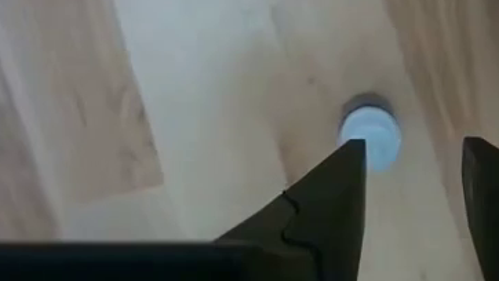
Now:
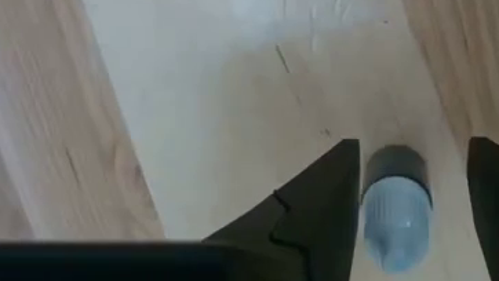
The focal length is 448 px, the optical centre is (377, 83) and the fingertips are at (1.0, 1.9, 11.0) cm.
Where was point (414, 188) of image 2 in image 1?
[386, 113]
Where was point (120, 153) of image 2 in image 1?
[126, 98]
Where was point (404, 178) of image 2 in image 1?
[375, 107]
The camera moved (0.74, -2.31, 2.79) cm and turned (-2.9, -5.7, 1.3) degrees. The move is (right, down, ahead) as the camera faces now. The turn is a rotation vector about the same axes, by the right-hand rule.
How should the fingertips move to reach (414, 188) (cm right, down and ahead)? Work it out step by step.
Match in image 1: (386, 113)
Lens distortion: small
Without the rotation = (386, 113) rotated by (2.9, 5.7, -1.3) degrees = (431, 90)
Parallax in y = 90 − 188 = -98 px
Pixels from centre = 90 − 83 = 7 px
Depth = (focal length × move down − pixels from centre × move ahead) ÷ parallax = (448 × (-2.31) − 7 × 2.79) ÷ (-98) = (-1034.88 − 19.53) ÷ (-98) = -1054.41 ÷ (-98) = 10.8 cm
Right of the camera = (x − centre x) × depth ÷ focal length = (414 − 377) × 10.8 ÷ 448 = 0.9 cm
Down from the camera = (y − centre y) × depth ÷ focal length = (188 − 83) × 10.8 ÷ 448 = 2.5 cm
Offset = (right, down, depth) − fingertips = (0.9, 2.5, 10.8) − (1.0, 1.9, 11.0) = (-0.1, 0.6, -0.2) cm
Between the fingers? yes
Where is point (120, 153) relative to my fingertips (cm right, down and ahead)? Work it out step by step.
Match in image 1: (126, 98)
Lens distortion: small
Without the rotation = (126, 98) rotated by (2.9, 5.7, -1.3) degrees = (182, 80)
Parallax in y = 80 − 153 = -73 px
Pixels from centre = 80 − 83 = -3 px
Depth = (focal length × move down − pixels from centre × move ahead) ÷ parallax = (448 × (-2.31) − (-3) × 2.79) ÷ (-73) = (-1034.88 − (-8.37)) ÷ (-73) = -1026.51 ÷ (-73) = 14.1 cm
Right of the camera = (x − centre x) × depth ÷ focal length = (120 − 377) × 14.1 ÷ 448 = -8.1 cm
Down from the camera = (y − centre y) × depth ÷ focal length = (153 − 83) × 14.1 ÷ 448 = 2.2 cm
Offset = (right, down, depth) − fingertips = (-8.1, 2.2, 14.1) − (1.0, 1.9, 11.0) = (-9.1, 0.3, 3.1) cm
Between the fingers? no
